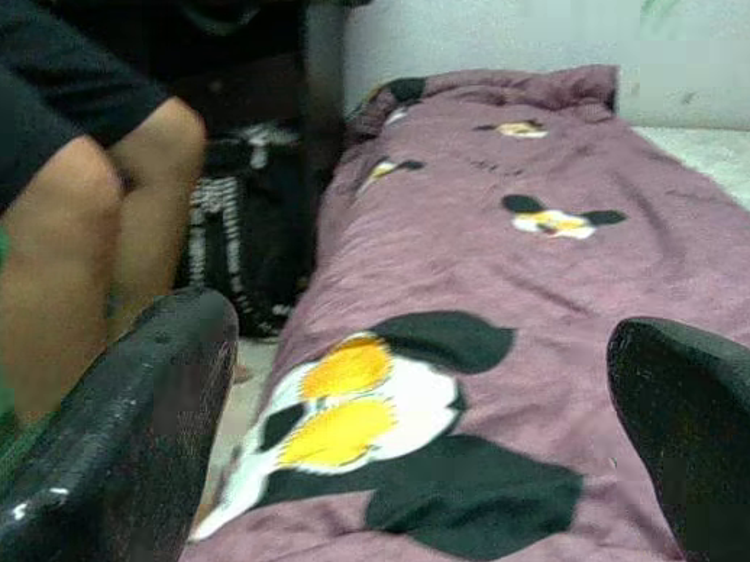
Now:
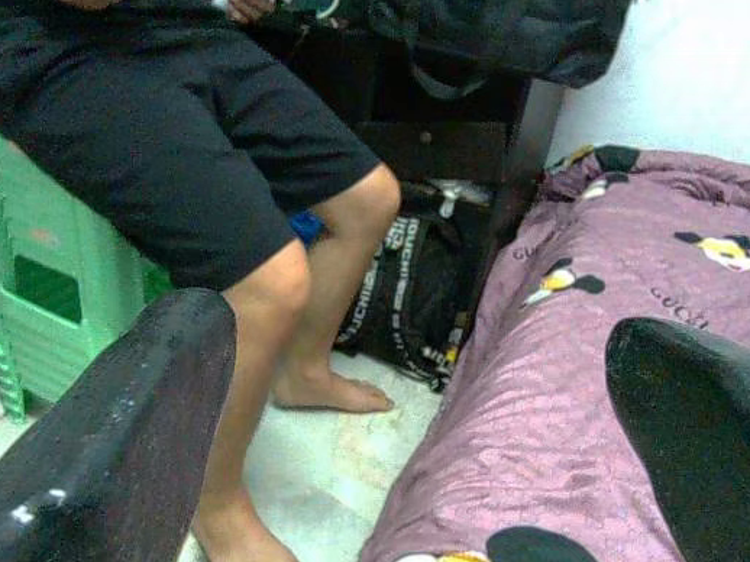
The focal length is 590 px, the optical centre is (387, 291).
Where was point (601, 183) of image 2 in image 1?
[399, 110]
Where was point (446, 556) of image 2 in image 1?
[327, 351]
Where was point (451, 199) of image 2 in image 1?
[259, 146]
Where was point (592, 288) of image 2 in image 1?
[415, 166]
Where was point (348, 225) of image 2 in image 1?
[151, 167]
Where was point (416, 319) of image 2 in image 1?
[257, 279]
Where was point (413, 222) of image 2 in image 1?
[227, 180]
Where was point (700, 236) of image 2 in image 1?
[496, 125]
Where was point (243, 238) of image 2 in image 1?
[18, 144]
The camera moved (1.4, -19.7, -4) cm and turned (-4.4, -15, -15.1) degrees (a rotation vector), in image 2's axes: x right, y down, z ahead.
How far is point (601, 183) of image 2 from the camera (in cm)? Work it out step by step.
Same point in image 1: (399, 110)
Lens distortion: small
Corrected for the turn = (399, 110) rotated by (4.4, 15, 15.1) degrees = (617, 80)
Disparity in y = 80 - 183 = -103 px
Pixels from centre = 80 - 291 = -211 px
Depth = (focal length * move down - pixels from centre * move ahead) / disparity = (590 * (-19.7) - (-211) * (-4)) / (-103) = (-11623 - 844) / (-103) = -12467 / (-103) = 121.0 cm
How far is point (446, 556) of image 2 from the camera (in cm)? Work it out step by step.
Same point in image 1: (327, 351)
Lens distortion: small
Corrected for the turn = (327, 351) rotated by (4.4, 15, 15.1) degrees = (473, 309)
Disparity in y = 309 - 556 = -247 px
Pixels from centre = 309 - 291 = 18 px
Depth = (focal length * move down - pixels from centre * move ahead) / disparity = (590 * (-19.7) - 18 * (-4)) / (-247) = (-11623 - (-72)) / (-247) = -11551 / (-247) = 46.8 cm
